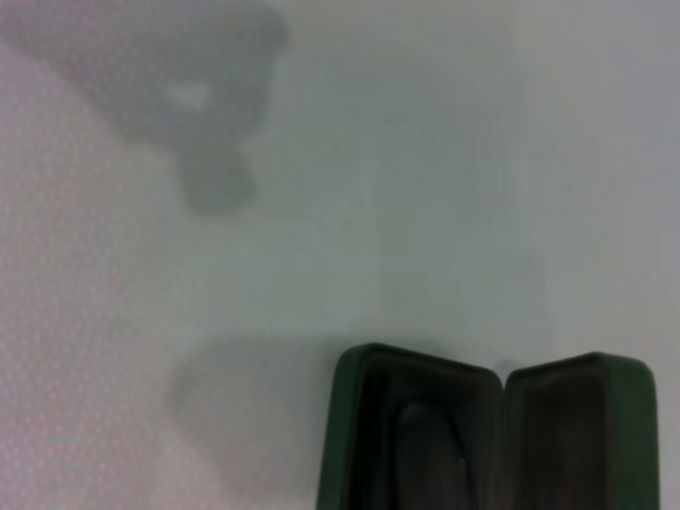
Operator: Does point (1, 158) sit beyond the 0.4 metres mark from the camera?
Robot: no
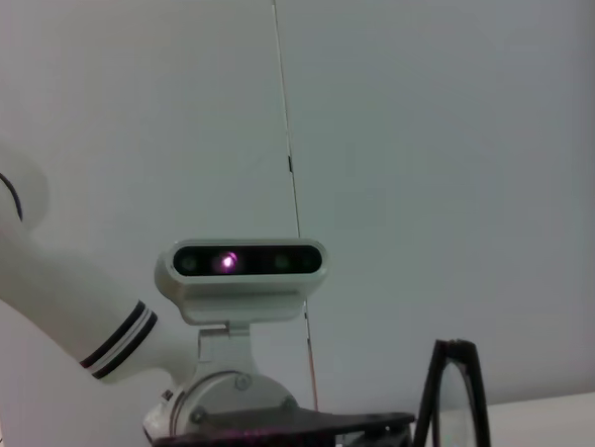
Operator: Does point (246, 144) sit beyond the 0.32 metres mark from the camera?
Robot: yes
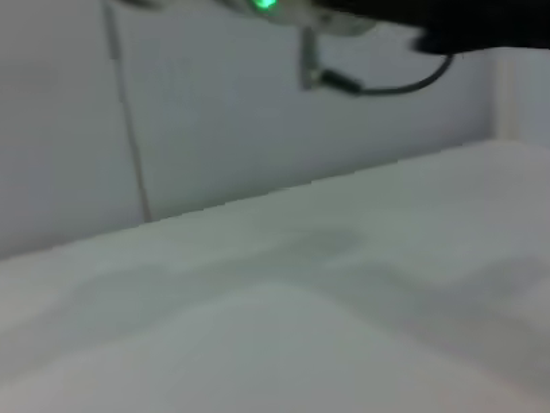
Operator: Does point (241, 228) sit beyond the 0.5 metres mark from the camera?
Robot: yes
